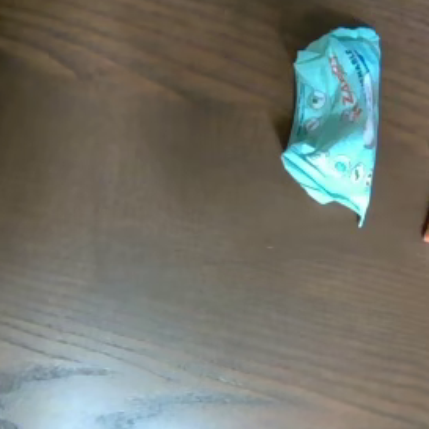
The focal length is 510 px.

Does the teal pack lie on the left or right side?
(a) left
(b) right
b
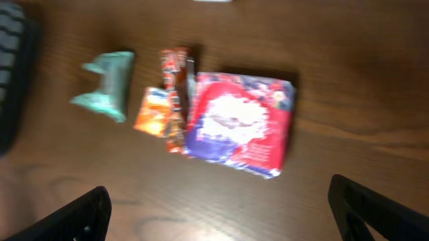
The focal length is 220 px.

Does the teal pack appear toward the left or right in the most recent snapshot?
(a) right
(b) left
b
